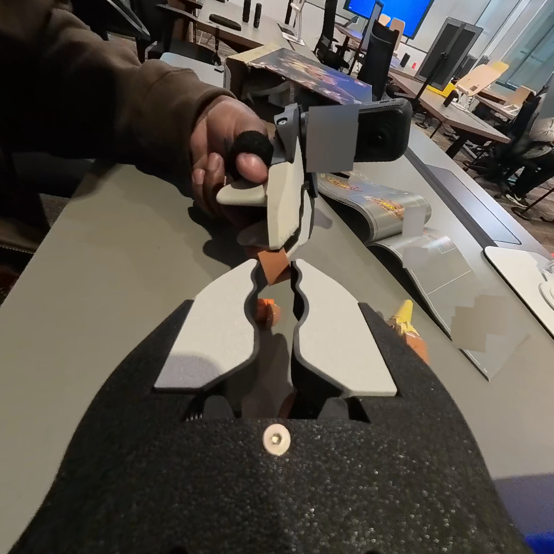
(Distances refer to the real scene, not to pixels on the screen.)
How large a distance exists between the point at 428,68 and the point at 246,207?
88.38 inches

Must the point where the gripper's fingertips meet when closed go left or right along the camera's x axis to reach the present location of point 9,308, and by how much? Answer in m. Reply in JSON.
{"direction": "left", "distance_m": 0.179}

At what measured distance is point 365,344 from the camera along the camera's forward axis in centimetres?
7.8

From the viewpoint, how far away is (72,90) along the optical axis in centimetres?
21.2

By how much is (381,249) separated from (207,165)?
234 mm

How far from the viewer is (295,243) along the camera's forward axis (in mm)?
149

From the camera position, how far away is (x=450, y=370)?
0.732ft

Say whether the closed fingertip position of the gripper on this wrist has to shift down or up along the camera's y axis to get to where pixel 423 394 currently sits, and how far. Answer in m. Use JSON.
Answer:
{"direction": "down", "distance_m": 0.040}

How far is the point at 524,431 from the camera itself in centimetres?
20.5

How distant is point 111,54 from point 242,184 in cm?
19.5

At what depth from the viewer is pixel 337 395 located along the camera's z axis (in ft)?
0.213

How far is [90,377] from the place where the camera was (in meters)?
0.146

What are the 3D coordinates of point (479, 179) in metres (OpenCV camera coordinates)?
(2.887, -1.391, 3.310)

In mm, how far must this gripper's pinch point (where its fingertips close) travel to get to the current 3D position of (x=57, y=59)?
268

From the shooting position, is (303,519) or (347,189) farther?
(347,189)

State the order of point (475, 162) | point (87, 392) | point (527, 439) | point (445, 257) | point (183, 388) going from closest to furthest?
point (183, 388), point (87, 392), point (527, 439), point (445, 257), point (475, 162)

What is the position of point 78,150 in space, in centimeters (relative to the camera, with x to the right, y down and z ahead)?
(-21.6, -13.7, 25.2)

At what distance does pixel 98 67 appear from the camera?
0.208 metres

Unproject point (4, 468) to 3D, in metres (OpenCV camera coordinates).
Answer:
(-0.135, 0.095, 0.115)

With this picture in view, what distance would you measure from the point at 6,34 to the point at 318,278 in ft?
1.007

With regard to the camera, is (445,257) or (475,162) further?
(475,162)

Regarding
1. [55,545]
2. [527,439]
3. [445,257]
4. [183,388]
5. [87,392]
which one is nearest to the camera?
[55,545]

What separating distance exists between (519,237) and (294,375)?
23.99 inches

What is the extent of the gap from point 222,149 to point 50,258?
0.540 feet

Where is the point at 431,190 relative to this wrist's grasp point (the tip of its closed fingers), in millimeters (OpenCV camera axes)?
(315, -168, 330)

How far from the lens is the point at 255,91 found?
45.7cm
